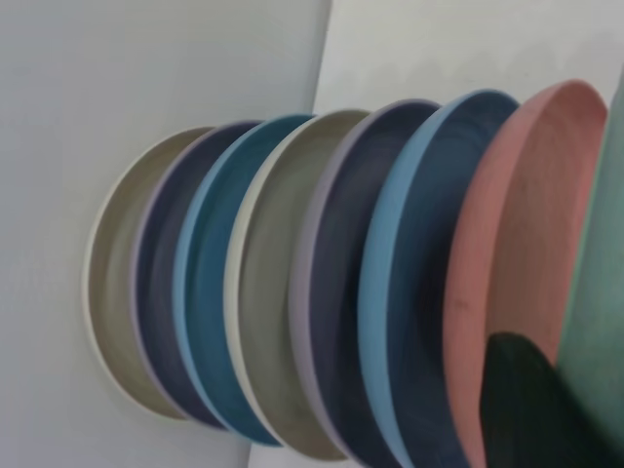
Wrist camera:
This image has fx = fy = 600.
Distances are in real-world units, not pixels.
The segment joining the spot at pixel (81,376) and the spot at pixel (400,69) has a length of 32.9 cm.
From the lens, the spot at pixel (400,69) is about 48.2 cm away.
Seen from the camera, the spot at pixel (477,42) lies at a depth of 44.8 cm.
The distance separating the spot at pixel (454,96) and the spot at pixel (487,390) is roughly 35.9 cm.
